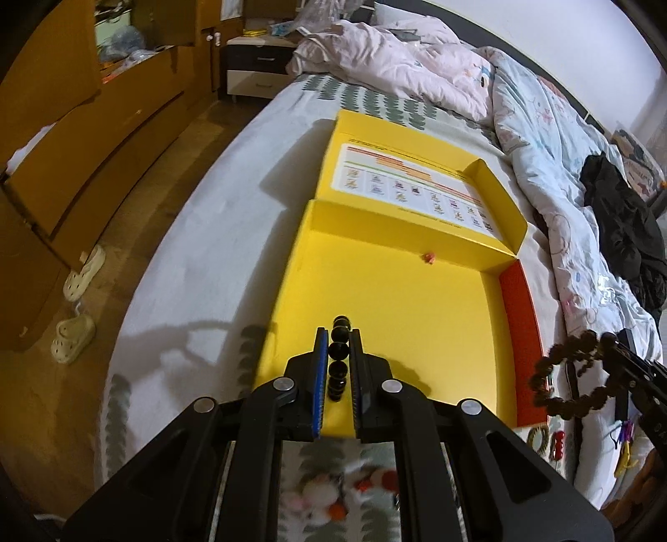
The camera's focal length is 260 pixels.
(1) The spot at <461, 187> or the spot at <477, 317>, which one's closer? Reply in plain English.
Solution: Between the spot at <477, 317> and the spot at <461, 187>, the one that comes first in depth is the spot at <477, 317>.
(2) Estimate the true distance between the spot at <206, 170> and the spot at <477, 317>. [meters] Reply in plain English.
Solution: From the spot at <206, 170> to the spot at <477, 317> it is 1.110 m.
(3) Check if the spot at <402, 186> is closer to camera than the spot at <332, 92>. Return a boolean.
Solution: True
(4) How far is the spot at <461, 187> from the spot at <280, 424>? [meters] Reply in plain English.
Solution: The segment joining the spot at <461, 187> and the spot at <280, 424> has a length of 0.501 m.
(5) For the spot at <206, 170> and the spot at <280, 424>, how much farther from the camera is the first? [meters] Reply in plain English.
Solution: Measured from the camera, the spot at <206, 170> sits behind the spot at <280, 424> by 0.890 m.
